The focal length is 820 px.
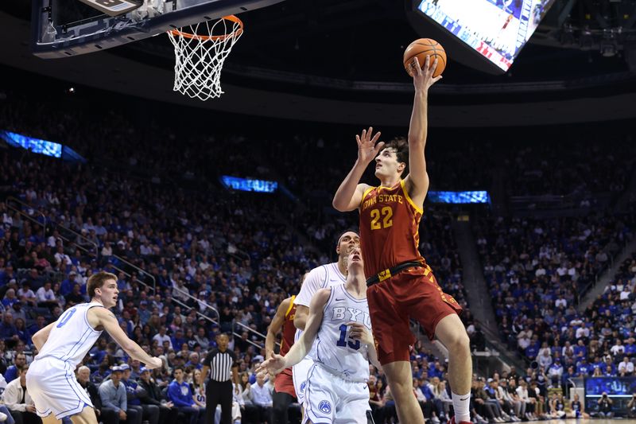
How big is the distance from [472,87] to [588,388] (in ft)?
41.9

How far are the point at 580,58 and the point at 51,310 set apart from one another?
2287 centimetres

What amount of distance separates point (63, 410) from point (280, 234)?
21.8 meters

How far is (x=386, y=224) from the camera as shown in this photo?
5.76 m

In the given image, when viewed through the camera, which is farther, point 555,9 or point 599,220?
point 599,220

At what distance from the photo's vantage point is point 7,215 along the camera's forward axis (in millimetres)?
19641

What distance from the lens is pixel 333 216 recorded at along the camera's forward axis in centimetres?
3195

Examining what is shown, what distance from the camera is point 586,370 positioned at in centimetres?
2297

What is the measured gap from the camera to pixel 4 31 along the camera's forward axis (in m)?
23.6

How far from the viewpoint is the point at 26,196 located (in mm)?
21344

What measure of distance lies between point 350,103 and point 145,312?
51.7 feet

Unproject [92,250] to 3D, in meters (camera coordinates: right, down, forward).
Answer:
(-5.81, 1.00, 21.12)

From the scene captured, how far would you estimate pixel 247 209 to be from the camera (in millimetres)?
29938

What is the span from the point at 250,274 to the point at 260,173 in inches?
311

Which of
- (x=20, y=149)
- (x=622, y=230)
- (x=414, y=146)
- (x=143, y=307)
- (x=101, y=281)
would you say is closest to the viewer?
(x=414, y=146)

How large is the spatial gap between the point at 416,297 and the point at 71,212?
18195 millimetres

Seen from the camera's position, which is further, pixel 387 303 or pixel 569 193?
pixel 569 193

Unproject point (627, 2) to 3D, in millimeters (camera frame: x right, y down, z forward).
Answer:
(7911, -5341, 20953)

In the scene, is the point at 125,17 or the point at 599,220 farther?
the point at 599,220

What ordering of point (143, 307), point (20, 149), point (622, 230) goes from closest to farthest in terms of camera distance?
point (143, 307)
point (20, 149)
point (622, 230)

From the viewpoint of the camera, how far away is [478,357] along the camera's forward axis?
24453 mm

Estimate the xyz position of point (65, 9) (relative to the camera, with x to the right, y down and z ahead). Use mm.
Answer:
(-2864, -2291, 9305)

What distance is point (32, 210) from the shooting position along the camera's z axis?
20.8 m
